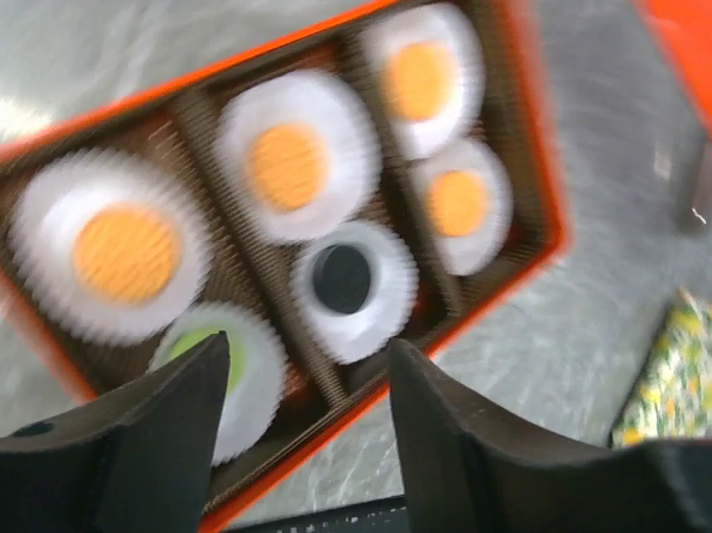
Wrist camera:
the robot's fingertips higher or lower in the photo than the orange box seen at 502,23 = lower
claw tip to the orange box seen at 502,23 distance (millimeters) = 270
